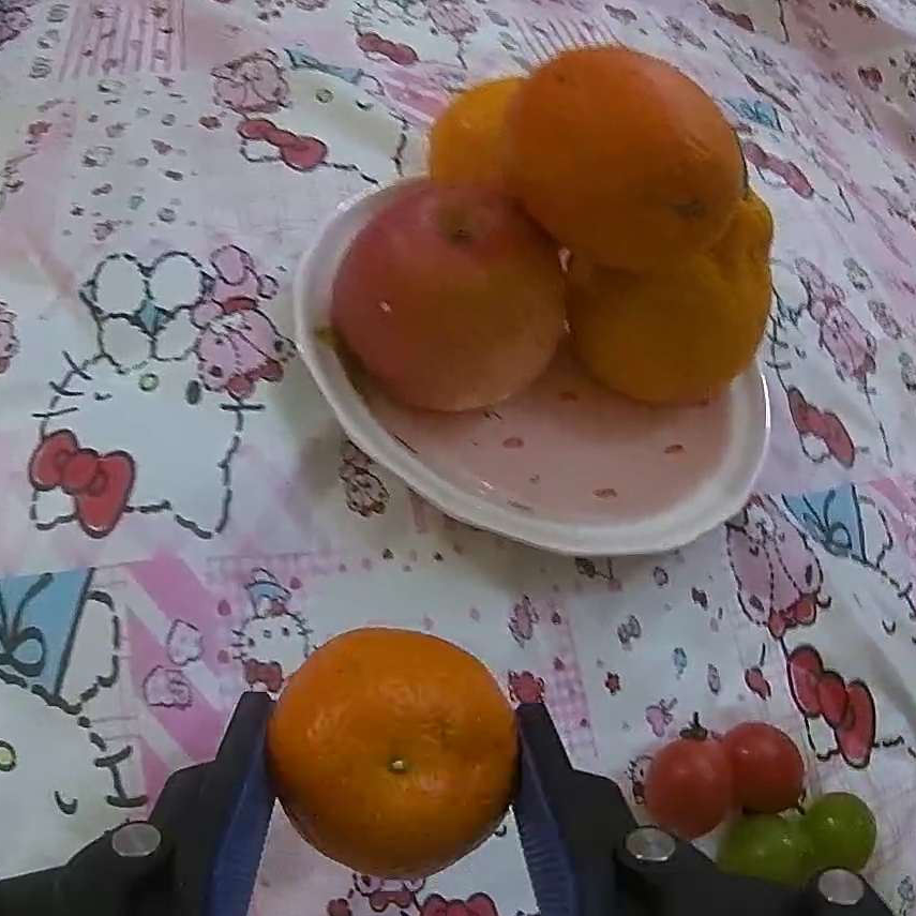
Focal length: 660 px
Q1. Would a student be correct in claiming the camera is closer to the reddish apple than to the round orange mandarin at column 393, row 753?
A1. no

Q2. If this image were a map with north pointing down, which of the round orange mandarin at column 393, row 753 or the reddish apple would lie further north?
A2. the round orange mandarin

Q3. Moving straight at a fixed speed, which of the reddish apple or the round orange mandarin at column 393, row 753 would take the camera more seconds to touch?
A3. the reddish apple

